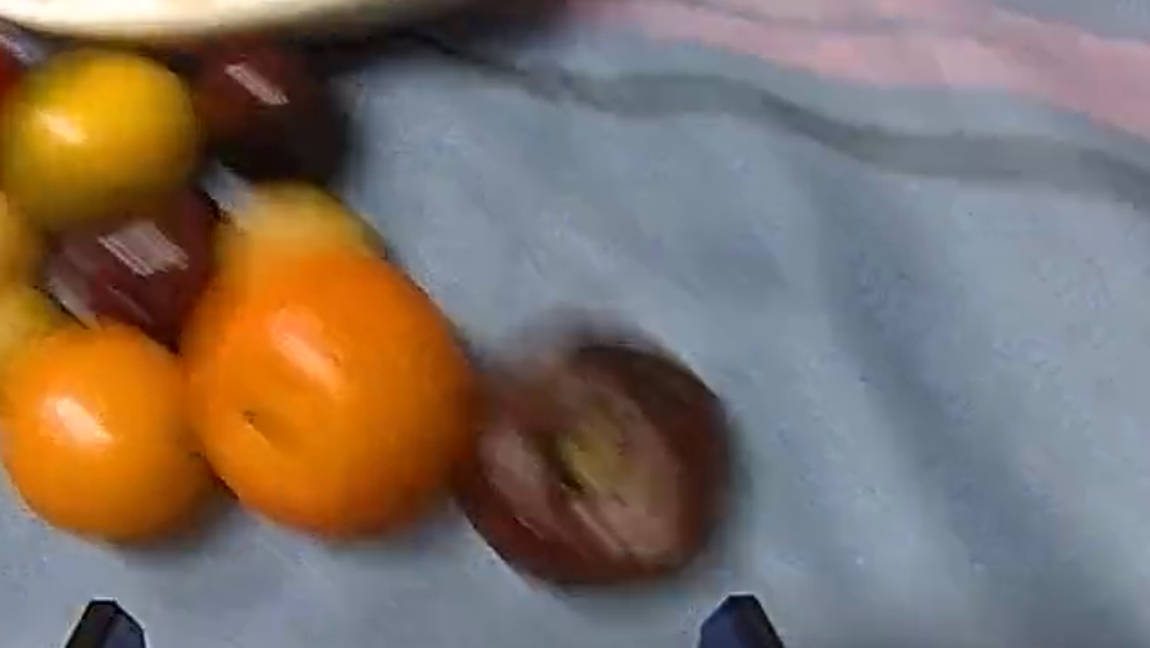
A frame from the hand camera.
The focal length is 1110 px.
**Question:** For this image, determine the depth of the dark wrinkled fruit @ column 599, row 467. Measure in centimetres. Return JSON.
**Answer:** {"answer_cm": 16.4}

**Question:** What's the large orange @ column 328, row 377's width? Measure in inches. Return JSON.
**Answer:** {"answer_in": 1.8}

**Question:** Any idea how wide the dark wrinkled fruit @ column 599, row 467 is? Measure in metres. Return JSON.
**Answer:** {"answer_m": 0.039}

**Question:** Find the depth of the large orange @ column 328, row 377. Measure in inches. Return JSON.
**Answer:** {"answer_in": 6.4}

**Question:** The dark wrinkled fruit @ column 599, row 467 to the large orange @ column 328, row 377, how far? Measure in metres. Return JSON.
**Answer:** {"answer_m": 0.042}

